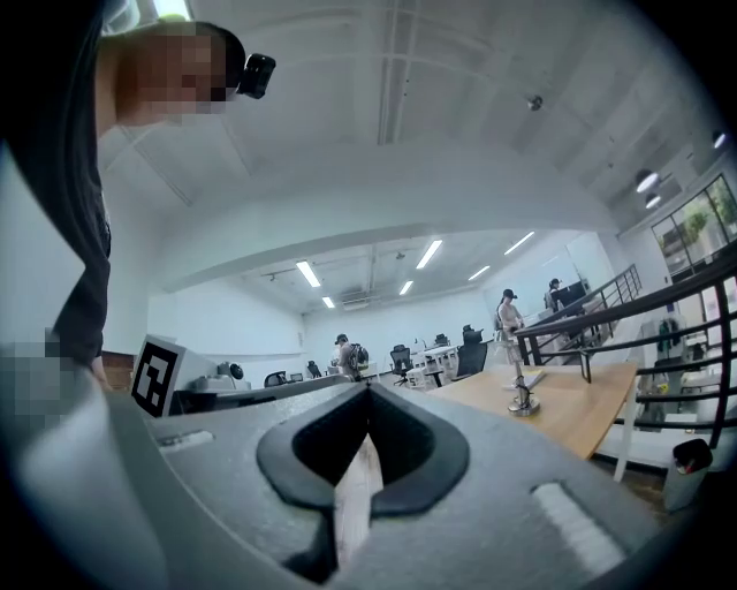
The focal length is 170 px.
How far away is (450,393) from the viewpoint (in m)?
1.097

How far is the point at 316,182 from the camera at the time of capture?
149.1cm

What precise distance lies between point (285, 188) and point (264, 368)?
144.71 inches

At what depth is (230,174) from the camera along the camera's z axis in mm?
1357

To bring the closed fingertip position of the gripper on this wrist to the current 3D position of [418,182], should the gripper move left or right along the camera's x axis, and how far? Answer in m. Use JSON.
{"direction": "right", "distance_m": 0.480}

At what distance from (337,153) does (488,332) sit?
22.591 ft

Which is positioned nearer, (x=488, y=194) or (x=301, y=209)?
(x=301, y=209)

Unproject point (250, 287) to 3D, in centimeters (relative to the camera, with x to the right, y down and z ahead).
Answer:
(-271.4, -16.0, 345.4)

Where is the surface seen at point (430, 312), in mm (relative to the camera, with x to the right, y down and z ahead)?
(2006, 626, 5807)

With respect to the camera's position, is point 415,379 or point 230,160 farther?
point 415,379

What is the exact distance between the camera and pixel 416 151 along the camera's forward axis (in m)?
1.704

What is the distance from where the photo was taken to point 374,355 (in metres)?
5.421

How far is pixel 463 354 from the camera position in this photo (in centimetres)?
198.6

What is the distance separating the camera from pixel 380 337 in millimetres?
5565

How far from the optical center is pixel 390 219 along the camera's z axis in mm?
1413

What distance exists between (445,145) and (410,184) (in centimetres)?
109.2

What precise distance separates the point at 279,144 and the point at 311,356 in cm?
546.1

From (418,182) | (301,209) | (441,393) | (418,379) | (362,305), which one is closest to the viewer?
(441,393)

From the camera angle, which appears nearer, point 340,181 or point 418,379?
point 340,181

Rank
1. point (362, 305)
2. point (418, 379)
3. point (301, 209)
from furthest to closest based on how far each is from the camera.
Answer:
point (362, 305) → point (418, 379) → point (301, 209)

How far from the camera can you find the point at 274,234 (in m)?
1.328

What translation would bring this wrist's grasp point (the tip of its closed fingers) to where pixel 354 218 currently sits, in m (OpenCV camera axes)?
(-0.141, -0.696, 1.291)

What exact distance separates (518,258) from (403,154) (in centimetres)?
542.7

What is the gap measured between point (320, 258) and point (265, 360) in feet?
8.681

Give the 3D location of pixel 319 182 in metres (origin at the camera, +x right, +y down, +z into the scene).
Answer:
(-0.506, -1.089, 1.492)

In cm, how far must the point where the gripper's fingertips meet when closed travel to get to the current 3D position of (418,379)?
460.9

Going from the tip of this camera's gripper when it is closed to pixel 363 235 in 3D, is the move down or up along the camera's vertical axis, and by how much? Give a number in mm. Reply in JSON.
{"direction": "up", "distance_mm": 552}
